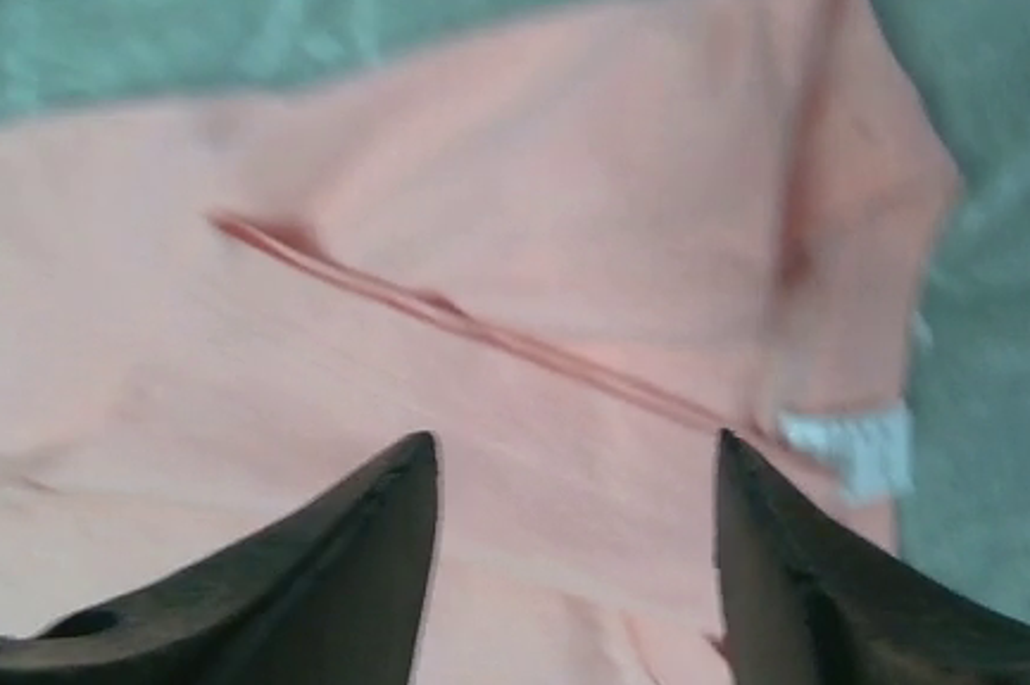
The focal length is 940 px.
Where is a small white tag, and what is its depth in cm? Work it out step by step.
Location: (864, 448)
Edge pixels: (844, 417), (851, 502)
Apparent size = √((851 - 844)² + (502 - 417)²) = 85 px
Physical size ≈ 2.4 cm
Depth = focal length · physical size / apparent size = 940 · 2.4 / 85 = 26.5 cm
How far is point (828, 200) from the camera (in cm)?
24.2
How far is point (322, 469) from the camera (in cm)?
27.2
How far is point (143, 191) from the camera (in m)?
0.260
